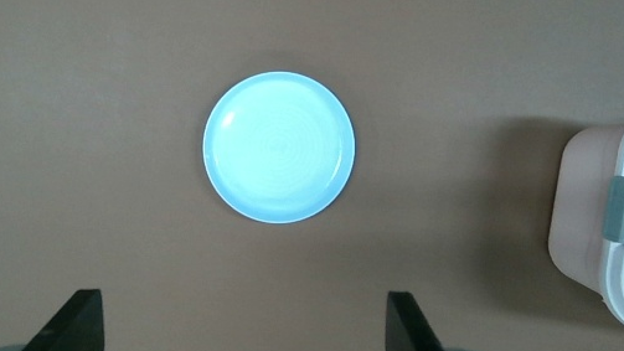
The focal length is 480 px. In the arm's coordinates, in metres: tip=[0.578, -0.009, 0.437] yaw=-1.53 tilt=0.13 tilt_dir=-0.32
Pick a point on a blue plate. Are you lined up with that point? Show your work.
Blue plate: pixel (279, 144)
Going straight down, the gripper lands at: (250, 200)
Error right in the image ≈ 0.037 m
Error up in the image ≈ 0.069 m
Image right, in the arm's axes = (cos(yaw), sin(yaw)) = (cos(-1.53), sin(-1.53)) = (0.041, -0.999)
Image up, in the arm's axes = (-sin(yaw), cos(yaw)) = (0.999, 0.041)
Move = error right × image right + error up × image up = 0.037 × (0.041, -0.999) + 0.069 × (0.999, 0.041) = (0.070, -0.034) m
Goal = tip + move = (0.578, -0.009) + (0.070, -0.034) = (0.648, -0.043) m
Length of the move = √(0.070² + (-0.034)²) = 0.078 m
Lined up (within 0.02 m)? 0.078 ≥ 0.02, so no
